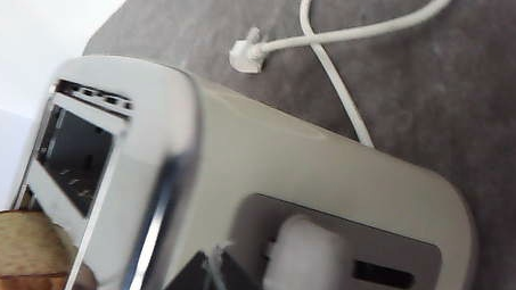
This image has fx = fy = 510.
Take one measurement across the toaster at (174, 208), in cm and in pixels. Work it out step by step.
Real span ≈ 26.7 cm
Edge pixels: (14, 205), (468, 214)
Span in pixels = √((468 - 14)² + (214 - 205)²) = 454 px
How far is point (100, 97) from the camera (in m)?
0.253
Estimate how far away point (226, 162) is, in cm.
17.3
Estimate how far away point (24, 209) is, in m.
0.330
